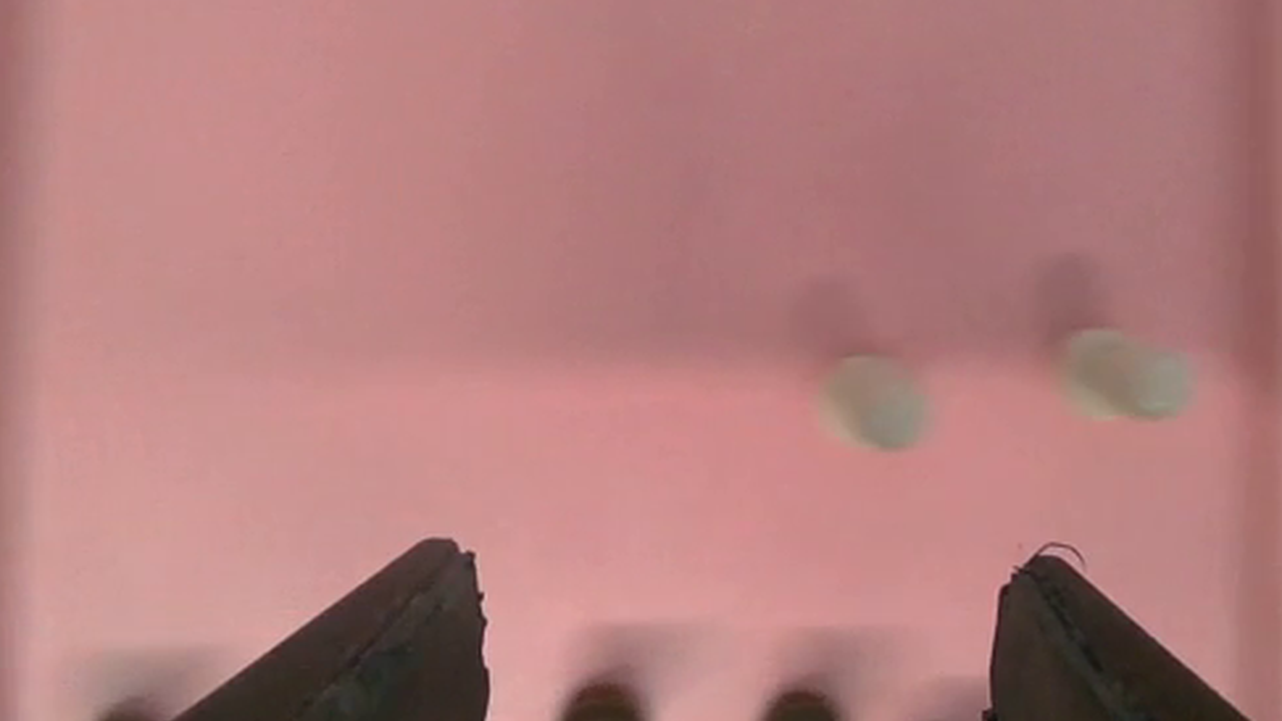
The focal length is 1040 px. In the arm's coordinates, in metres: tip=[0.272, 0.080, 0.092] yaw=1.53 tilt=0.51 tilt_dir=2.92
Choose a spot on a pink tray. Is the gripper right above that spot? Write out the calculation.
Pink tray: at (504, 48)
Spot straight below the gripper: (702, 465)
Error right in the picture ~ -0.035 m
Error up in the picture ~ 0.072 m
Picture right, in the arm's axes = (cos(yaw), sin(yaw)) = (cos(1.53), sin(1.53)) = (0.041, 0.999)
Picture up, in the arm's axes = (-sin(yaw), cos(yaw)) = (-0.999, 0.041)
Move = error right * picture right + error up * picture up = -0.035 * (0.041, 0.999) + 0.072 * (-0.999, 0.041) = (-0.073, -0.032) m
New position = tip + move = (0.272, 0.080) + (-0.073, -0.032) = (0.199, 0.048) m
Length of the move = sqrt((-0.073)**2 + (-0.032)**2) = 0.080 m
Lined up (within 0.02 m)? 0.080 >= 0.02, so no
